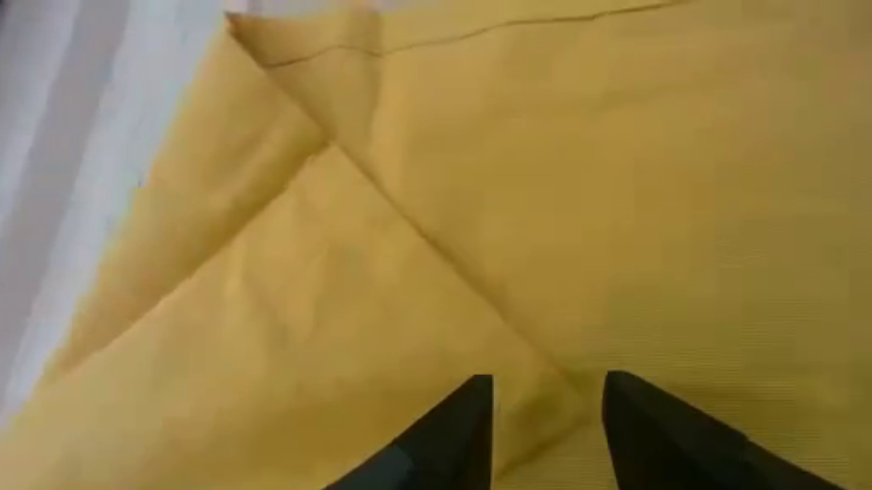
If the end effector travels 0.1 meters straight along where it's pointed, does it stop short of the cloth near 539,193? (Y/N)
N
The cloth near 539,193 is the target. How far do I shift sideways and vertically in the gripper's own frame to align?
left: 0.001 meters, up: 0.035 meters
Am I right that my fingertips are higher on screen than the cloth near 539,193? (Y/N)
N
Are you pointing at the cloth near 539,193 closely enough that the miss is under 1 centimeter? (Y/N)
N
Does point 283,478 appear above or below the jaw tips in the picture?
below
